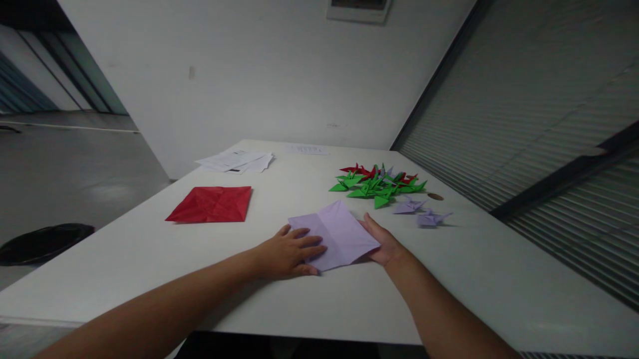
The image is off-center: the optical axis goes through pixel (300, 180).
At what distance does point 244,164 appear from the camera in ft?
2.49

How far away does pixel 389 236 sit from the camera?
336 millimetres

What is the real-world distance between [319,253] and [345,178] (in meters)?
0.41

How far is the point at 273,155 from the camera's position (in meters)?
0.86

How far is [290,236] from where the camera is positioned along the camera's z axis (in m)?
0.38

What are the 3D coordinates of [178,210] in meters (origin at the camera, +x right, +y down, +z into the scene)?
(-0.348, 0.115, 0.450)

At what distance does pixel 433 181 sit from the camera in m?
0.77

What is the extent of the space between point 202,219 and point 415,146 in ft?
3.94

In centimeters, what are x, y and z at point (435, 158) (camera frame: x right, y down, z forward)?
(72.9, -15.1, 85.4)

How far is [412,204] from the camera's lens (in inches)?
20.97

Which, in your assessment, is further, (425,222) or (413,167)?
(413,167)

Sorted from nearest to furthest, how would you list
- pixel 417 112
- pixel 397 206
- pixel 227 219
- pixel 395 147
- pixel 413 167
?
pixel 227 219
pixel 397 206
pixel 413 167
pixel 417 112
pixel 395 147

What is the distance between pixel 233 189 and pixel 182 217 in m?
0.18

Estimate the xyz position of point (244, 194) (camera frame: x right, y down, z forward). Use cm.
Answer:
(-19.8, 6.7, 55.8)

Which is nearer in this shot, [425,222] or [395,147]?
[425,222]

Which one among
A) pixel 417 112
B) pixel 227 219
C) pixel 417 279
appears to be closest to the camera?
pixel 417 279

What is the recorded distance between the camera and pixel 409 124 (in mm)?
1046

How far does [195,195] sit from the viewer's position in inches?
20.40

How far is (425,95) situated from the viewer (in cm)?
95.2

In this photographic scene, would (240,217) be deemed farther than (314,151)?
No

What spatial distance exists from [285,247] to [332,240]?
5.01 inches

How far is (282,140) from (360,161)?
1.965 feet

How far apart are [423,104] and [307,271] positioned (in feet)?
4.26
